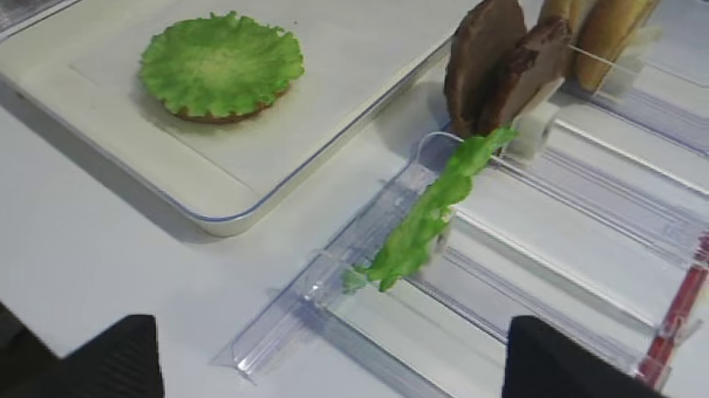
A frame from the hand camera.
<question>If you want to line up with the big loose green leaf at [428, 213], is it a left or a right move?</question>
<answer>Confirmed: right.</answer>
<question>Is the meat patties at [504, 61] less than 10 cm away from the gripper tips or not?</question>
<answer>No.</answer>
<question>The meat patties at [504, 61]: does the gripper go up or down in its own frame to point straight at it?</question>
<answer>You'd move up.</answer>
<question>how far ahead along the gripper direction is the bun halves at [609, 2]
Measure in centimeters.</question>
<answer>I'd say 29.6 cm.</answer>
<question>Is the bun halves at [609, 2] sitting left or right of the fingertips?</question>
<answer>Right for the bun halves at [609, 2].</answer>
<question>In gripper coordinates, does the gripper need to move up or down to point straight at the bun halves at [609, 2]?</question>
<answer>Move the gripper up.</answer>
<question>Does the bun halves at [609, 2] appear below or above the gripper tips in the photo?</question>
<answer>In the photo, the bun halves at [609, 2] is above the gripper tips.</answer>
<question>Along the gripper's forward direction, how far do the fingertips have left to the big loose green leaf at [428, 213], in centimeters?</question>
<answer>Approximately 13.1 cm.</answer>
